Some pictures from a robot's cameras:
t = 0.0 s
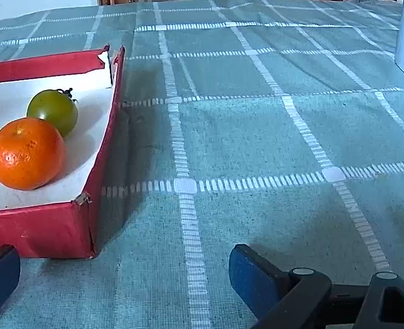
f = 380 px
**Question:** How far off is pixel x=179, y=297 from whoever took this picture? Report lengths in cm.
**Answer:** 15.5

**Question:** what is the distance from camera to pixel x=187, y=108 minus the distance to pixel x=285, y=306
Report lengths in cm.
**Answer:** 20.9

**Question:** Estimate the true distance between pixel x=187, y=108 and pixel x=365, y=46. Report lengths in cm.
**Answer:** 27.6

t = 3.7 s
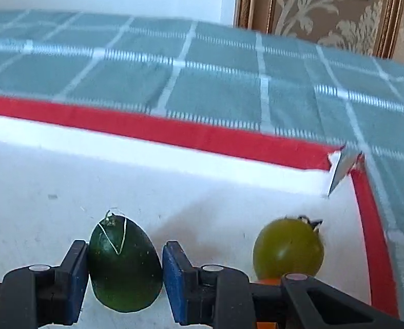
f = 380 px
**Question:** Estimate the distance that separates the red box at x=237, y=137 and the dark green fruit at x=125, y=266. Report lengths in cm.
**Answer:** 13.0

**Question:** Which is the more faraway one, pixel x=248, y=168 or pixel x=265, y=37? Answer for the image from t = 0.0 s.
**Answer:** pixel x=265, y=37

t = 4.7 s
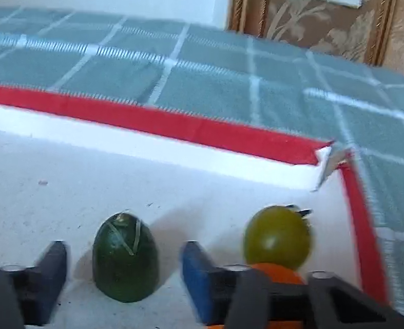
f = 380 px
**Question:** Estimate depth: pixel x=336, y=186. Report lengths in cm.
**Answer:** 23.0

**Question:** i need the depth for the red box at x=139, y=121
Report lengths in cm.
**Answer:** 23.8

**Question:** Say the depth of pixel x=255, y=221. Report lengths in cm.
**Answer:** 18.0

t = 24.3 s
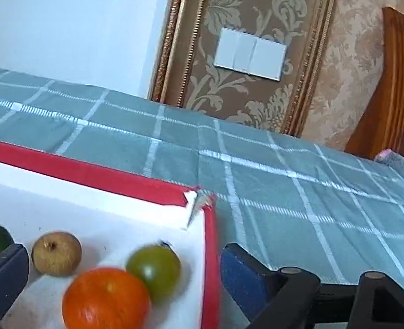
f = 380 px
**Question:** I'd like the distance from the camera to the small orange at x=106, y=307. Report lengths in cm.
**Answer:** 16.7

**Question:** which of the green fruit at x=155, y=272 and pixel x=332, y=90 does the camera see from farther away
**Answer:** pixel x=332, y=90

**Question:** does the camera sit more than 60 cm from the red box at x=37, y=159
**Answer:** No.

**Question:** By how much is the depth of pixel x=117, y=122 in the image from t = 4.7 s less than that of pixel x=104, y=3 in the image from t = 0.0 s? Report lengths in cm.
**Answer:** 53.2

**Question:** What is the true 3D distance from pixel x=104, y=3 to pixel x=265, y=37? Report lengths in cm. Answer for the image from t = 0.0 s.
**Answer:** 48.9

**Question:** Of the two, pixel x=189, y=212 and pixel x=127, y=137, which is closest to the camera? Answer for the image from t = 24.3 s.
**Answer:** pixel x=189, y=212

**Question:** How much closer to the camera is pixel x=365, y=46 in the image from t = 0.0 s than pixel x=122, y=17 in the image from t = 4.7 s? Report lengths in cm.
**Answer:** 9.5

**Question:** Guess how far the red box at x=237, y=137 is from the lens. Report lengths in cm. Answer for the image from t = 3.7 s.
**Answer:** 23.5

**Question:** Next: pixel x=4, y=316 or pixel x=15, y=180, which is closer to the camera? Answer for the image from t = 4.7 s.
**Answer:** pixel x=4, y=316

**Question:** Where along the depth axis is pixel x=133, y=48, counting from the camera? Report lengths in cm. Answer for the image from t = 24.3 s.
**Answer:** 85.6

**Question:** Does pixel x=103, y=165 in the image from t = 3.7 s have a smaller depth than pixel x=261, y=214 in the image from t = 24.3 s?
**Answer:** Yes.

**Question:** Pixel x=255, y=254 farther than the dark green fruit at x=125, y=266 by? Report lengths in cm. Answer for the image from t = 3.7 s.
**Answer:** 5.6

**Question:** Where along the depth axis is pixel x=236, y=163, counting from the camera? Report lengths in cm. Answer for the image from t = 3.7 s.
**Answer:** 23.9

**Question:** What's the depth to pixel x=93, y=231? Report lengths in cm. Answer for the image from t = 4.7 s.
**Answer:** 18.9

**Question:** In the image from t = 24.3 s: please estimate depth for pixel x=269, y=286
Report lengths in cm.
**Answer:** 10.4

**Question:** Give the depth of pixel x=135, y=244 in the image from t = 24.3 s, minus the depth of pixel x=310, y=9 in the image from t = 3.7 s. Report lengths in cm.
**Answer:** -47.7

